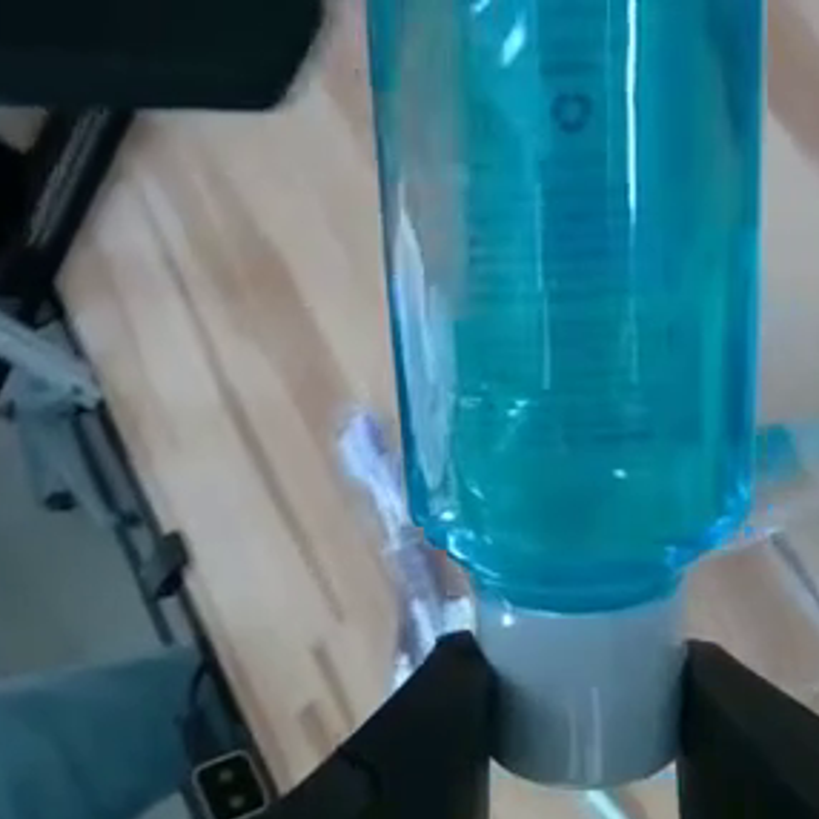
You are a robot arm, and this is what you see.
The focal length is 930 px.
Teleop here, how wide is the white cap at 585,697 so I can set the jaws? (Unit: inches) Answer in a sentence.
From the image, the width of the white cap at 585,697 is estimated at 0.7 inches.
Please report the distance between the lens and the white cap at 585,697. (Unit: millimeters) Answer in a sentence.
The distance from the camera to the white cap at 585,697 is 91 millimeters.
